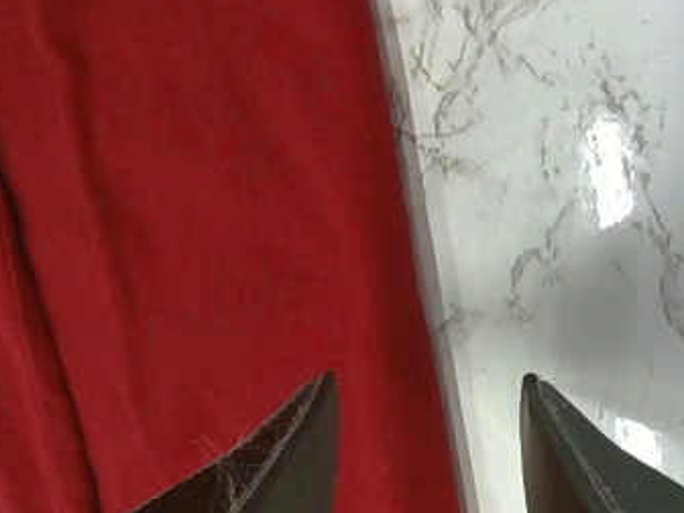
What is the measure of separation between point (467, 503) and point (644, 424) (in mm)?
49

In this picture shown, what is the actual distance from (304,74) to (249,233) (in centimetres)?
4.1

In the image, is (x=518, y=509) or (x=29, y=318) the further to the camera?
(x=29, y=318)

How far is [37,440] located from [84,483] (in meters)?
0.02

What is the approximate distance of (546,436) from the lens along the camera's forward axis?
4.35 inches

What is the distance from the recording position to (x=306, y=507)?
11.1cm

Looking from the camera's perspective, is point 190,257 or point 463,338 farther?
point 190,257

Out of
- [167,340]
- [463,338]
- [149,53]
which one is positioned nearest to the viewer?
[463,338]

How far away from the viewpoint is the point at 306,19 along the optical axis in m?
0.16

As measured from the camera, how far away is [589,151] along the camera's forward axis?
13.7cm

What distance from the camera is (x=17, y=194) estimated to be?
0.799ft

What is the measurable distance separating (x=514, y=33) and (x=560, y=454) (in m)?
0.08

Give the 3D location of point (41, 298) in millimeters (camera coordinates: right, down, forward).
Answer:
(-90, 13, 252)

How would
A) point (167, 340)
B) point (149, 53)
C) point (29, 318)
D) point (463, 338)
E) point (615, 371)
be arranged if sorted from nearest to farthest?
point (615, 371) → point (463, 338) → point (149, 53) → point (167, 340) → point (29, 318)

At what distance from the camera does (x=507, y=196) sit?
15.0cm

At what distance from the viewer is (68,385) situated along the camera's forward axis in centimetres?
26.1

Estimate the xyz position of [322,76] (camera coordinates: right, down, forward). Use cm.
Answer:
(-0.3, -3.6, 16.4)

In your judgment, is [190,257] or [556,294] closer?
[556,294]

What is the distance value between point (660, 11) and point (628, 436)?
0.253ft

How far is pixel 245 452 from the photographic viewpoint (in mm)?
107

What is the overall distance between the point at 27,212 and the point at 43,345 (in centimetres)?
4.3

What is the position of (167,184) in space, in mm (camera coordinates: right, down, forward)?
(-42, -17, 200)

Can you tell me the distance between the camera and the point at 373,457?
18.2 cm
